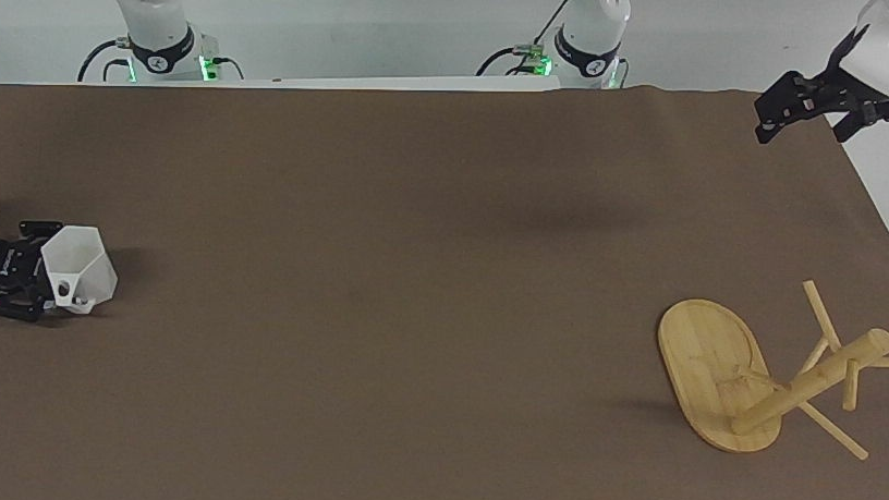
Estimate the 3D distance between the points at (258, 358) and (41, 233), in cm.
37.0
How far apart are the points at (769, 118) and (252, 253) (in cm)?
70.4
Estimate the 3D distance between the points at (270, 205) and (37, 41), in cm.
120.6
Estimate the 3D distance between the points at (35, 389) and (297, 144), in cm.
55.3
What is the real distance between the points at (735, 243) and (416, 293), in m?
0.51
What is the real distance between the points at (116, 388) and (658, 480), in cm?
71.5
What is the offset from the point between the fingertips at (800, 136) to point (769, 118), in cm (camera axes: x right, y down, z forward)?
-6.9, -1.3, -5.7
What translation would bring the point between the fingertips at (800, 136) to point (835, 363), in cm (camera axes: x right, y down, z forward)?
-0.8, 24.4, -6.9
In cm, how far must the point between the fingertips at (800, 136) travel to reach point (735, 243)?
32.9
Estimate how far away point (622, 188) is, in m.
1.11
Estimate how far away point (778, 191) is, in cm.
112.9
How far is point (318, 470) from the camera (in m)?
0.85
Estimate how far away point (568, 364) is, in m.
0.94
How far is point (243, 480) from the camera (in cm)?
84.0
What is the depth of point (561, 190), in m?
1.12
